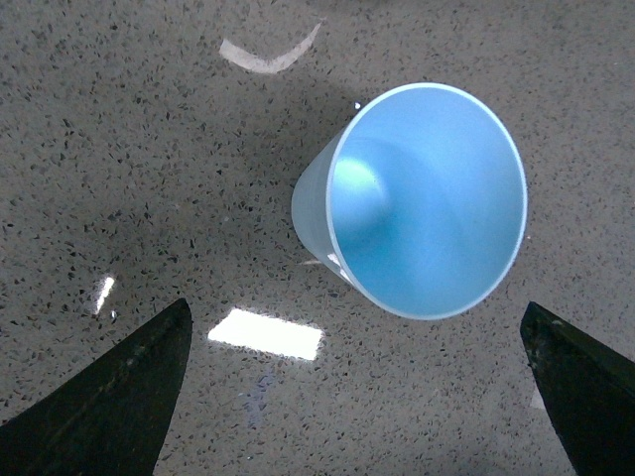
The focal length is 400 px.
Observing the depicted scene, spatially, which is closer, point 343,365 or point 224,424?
point 224,424

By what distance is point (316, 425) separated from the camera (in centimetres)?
20.8

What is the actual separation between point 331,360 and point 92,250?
12.6 centimetres

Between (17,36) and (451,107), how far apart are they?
171 millimetres

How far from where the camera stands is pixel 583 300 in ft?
0.884

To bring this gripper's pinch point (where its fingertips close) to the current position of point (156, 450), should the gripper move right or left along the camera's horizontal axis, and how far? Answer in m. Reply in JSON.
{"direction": "left", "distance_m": 0.045}

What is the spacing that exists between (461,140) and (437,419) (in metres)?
0.167

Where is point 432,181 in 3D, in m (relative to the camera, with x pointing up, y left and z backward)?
(0.028, -0.052, -0.180)

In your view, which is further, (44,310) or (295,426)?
(295,426)

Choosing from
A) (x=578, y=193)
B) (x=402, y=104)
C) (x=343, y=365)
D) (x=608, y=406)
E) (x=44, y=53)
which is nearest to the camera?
(x=608, y=406)

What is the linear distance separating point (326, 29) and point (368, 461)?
23.2cm

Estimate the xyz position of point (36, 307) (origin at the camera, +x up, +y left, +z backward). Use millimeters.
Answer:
(-27, 116, -163)

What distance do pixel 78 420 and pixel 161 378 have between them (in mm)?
23

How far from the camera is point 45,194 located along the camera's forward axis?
0.531ft

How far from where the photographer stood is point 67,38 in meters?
0.162

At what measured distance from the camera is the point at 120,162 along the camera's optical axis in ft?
0.559

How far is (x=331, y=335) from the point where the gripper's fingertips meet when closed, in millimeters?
111

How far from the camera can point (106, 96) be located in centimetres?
16.7

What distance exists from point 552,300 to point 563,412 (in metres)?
0.201

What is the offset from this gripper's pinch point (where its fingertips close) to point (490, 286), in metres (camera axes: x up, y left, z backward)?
(0.003, -0.052, -0.039)

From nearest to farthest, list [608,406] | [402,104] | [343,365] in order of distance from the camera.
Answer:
[608,406]
[402,104]
[343,365]

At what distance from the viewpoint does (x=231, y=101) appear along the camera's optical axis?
18.5 cm

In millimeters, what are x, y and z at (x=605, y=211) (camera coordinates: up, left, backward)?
(22, -201, -273)

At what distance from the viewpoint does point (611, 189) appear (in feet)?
0.896

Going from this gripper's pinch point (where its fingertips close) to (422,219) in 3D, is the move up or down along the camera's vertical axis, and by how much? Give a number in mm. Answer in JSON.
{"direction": "up", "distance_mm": 30}

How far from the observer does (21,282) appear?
160 millimetres

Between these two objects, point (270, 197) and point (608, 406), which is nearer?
point (608, 406)
